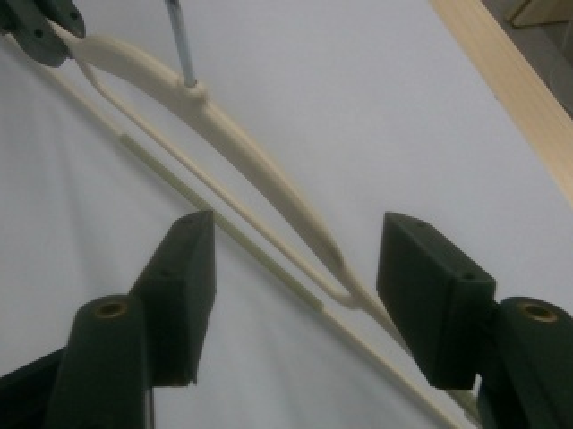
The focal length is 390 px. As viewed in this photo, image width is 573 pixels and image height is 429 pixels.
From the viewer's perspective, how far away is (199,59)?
27.2cm

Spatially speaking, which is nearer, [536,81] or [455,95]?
[455,95]

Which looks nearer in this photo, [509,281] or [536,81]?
[509,281]

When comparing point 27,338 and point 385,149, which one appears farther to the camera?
point 385,149

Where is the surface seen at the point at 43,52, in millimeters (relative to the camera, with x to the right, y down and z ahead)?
(-95, -64, 147)

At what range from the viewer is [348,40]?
317 mm

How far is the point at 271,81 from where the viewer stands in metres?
0.279

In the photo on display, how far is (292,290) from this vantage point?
0.219m

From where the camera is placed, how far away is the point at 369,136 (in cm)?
28.0

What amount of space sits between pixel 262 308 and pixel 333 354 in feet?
0.148

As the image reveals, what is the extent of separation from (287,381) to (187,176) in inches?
5.06

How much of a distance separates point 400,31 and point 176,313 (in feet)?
1.115

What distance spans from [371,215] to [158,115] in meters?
0.151

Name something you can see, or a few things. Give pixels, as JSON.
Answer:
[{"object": "cream hanger", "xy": [242, 149]}]

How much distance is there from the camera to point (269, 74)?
0.924 feet

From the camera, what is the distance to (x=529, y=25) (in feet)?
5.271

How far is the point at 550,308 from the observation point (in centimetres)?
7.1

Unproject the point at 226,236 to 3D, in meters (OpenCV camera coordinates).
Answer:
(-0.034, 0.013, 0.221)
